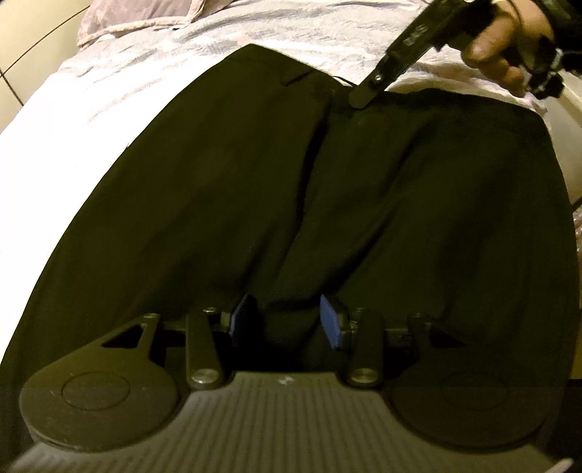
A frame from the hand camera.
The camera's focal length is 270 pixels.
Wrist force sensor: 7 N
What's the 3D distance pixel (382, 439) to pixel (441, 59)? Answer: They're about 41.8cm apart.
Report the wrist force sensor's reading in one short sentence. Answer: The wrist force sensor reads 7 N.
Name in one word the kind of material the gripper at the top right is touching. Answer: Fabric
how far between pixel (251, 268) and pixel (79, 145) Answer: roughly 34.1cm
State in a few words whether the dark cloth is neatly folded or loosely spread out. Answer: Loosely spread out
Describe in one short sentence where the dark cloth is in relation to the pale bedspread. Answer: The dark cloth is lying on top of the pale bedspread.
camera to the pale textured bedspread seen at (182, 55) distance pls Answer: The camera is 35.8cm from the pale textured bedspread seen at (182, 55).
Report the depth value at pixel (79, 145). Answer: 28.7cm, roughly.
